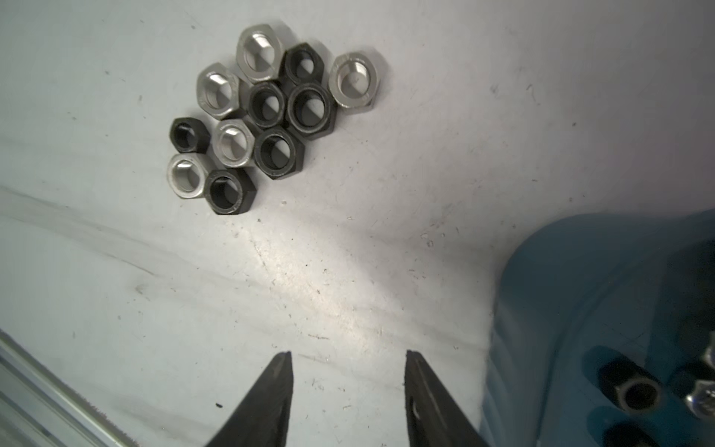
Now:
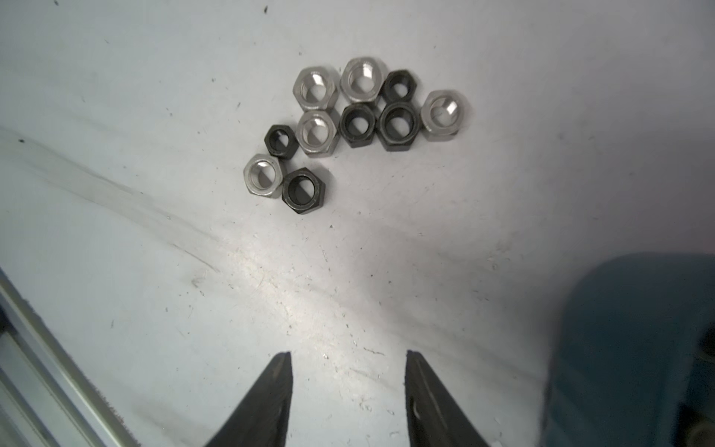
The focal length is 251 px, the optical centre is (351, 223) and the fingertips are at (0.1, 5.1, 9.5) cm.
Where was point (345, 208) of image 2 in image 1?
[270, 199]
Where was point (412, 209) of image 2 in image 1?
[339, 192]
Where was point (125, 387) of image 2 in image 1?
[99, 388]
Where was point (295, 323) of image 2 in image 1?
[240, 318]
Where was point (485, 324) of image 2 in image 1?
[424, 301]
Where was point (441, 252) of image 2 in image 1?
[373, 234]
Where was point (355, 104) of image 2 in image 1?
[261, 83]
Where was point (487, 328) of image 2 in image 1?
[426, 305]
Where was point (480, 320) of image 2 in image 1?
[418, 298]
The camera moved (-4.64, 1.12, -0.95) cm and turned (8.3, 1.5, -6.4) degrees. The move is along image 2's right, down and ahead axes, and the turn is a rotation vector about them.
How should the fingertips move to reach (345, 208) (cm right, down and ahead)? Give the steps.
Match in image 1: (270, 199)
Lens distortion: small
Without the rotation = (270, 199) rotated by (-8.3, -1.5, 6.4) degrees = (264, 226)
Disparity in x = 264 − 345 = -81 px
Pixels from centre = 264 − 351 = -87 px
Depth = (focal length × move right − pixels from centre × move ahead) / disparity = (251 × (-4.64) − (-87) × (-0.95)) / (-81) = (-1164.64 − 82.65) / (-81) = -1247.29 / (-81) = 15.4 cm
Right of the camera = (x − centre x) × depth / focal length = (345 − 351) × 15.4 / 251 = -0.4 cm
Down from the camera = (y − centre y) × depth / focal length = (208 − 223) × 15.4 / 251 = -0.9 cm
Offset = (right, down, depth) − fingertips = (-0.4, -0.9, 15.4) − (0.1, 5.1, 9.5) = (-0.5, -6.0, 5.9) cm
Is that point where the fingertips would close? no
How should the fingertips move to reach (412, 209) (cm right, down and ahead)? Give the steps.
Match in image 1: (339, 192)
Lens distortion: small
Without the rotation = (339, 192) rotated by (-8.3, -1.5, 6.4) degrees = (334, 227)
Disparity in x = 334 − 412 = -78 px
Pixels from centre = 334 − 351 = -17 px
Depth = (focal length × move right − pixels from centre × move ahead) / disparity = (251 × (-4.64) − (-17) × (-0.95)) / (-78) = (-1164.64 − 16.15) / (-78) = -1180.79 / (-78) = 15.1 cm
Right of the camera = (x − centre x) × depth / focal length = (412 − 351) × 15.1 / 251 = 3.7 cm
Down from the camera = (y − centre y) × depth / focal length = (209 − 223) × 15.1 / 251 = -0.8 cm
Offset = (right, down, depth) − fingertips = (3.7, -0.8, 15.1) − (0.1, 5.1, 9.5) = (3.6, -5.9, 5.6) cm
Is that point where the fingertips would close? no
